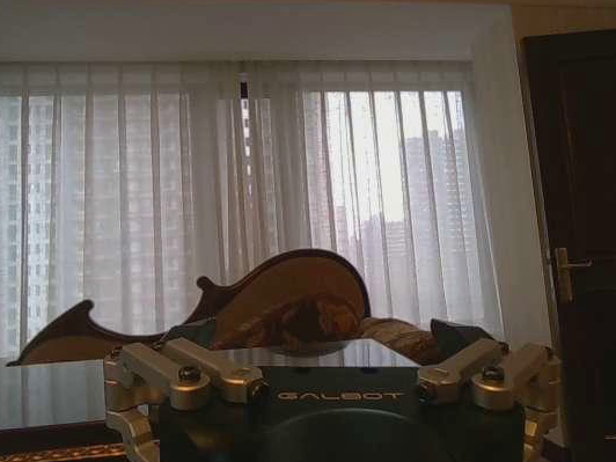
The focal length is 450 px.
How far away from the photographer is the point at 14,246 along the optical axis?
2.624m

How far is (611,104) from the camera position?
81.13 inches

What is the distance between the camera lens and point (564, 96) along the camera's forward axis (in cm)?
208.1

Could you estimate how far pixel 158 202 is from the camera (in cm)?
276.8

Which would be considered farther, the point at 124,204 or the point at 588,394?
the point at 124,204

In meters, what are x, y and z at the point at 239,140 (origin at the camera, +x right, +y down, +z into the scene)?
(-0.443, -0.580, 2.895)

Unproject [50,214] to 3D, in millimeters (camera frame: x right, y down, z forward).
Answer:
(-1539, -97, 2669)

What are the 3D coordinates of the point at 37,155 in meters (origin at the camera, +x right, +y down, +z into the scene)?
(-1.636, -0.456, 2.695)

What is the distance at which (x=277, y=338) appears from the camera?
192.2cm

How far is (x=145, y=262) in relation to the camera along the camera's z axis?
2.724 metres

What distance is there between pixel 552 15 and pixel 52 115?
9.397ft

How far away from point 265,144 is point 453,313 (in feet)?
5.384

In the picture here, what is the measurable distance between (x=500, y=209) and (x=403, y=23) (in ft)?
3.657

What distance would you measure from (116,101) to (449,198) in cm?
225.1

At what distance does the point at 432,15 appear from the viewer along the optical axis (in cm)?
228.5

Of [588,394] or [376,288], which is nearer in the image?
[588,394]

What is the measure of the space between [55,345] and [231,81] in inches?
73.05

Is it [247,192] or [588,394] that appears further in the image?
[247,192]

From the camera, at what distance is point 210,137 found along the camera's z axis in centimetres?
286.5

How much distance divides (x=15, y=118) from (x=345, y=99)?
206.8 centimetres

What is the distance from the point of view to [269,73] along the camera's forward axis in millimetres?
2989
